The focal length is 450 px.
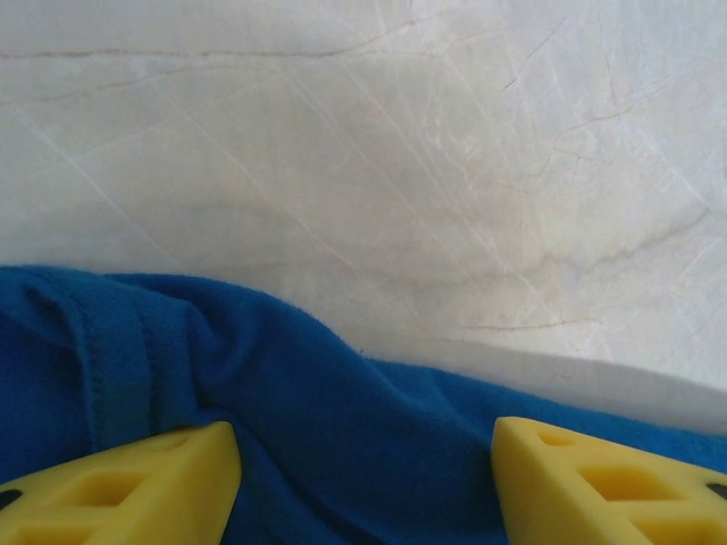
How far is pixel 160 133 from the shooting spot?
0.087 meters

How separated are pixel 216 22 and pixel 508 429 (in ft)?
0.324

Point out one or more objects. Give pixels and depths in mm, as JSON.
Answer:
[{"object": "stitched hem", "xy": [114, 362], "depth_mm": 77}]

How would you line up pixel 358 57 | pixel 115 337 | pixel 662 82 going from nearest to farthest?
pixel 115 337 < pixel 358 57 < pixel 662 82

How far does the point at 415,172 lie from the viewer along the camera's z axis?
104mm

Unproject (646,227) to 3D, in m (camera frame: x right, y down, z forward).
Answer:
(0.083, -0.013, 0.126)

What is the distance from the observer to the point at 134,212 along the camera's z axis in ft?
0.283

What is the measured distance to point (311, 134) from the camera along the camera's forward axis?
0.315 feet

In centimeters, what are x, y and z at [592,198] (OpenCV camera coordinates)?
(6.4, -2.1, 12.0)

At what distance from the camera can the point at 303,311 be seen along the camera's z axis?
0.092 m

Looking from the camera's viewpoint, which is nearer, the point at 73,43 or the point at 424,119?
the point at 73,43

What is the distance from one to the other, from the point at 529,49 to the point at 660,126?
0.048 m

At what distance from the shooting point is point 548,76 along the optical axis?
114mm

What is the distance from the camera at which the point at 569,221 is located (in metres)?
0.118

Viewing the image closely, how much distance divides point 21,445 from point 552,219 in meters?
0.125

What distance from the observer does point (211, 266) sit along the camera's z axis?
3.58 inches

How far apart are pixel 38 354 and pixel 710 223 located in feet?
0.576

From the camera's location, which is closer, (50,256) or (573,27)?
(50,256)
